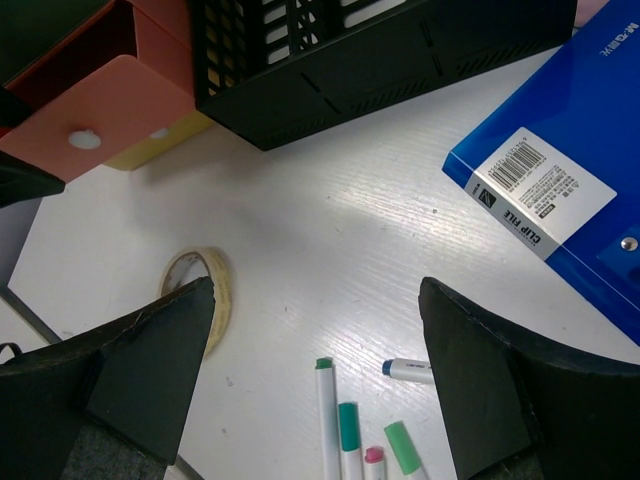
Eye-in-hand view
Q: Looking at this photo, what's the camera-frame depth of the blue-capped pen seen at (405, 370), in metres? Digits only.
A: 0.269
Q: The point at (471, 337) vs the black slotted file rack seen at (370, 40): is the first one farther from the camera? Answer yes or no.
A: No
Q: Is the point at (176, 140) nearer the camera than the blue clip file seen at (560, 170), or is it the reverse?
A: blue clip file seen at (560, 170)
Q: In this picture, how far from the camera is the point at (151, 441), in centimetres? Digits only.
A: 9.8
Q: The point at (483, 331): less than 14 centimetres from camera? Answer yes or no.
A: Yes
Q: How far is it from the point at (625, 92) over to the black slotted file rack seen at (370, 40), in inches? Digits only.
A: 6.3
